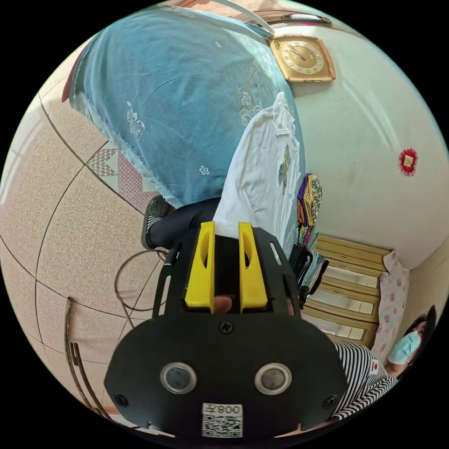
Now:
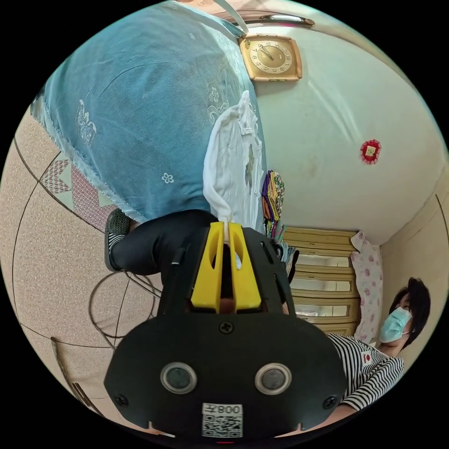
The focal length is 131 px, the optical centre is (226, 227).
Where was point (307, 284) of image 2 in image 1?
[332, 299]
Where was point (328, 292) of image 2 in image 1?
[350, 311]
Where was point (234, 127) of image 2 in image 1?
[268, 128]
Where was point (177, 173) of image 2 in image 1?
[212, 166]
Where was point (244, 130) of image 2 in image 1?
[279, 131]
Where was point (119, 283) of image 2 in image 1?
[149, 260]
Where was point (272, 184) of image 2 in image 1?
[309, 188]
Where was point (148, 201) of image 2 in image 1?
[186, 190]
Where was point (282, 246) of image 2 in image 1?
[312, 254]
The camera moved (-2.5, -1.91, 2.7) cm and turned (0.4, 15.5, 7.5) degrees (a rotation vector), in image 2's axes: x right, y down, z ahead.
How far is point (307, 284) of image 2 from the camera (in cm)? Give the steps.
In image 1: (332, 299)
Lens distortion: too large to triangulate
Depth by eye ≈ 146.9 cm
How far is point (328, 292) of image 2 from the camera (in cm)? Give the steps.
In image 1: (350, 311)
Lens distortion: too large to triangulate
Depth by eye ≈ 129.9 cm
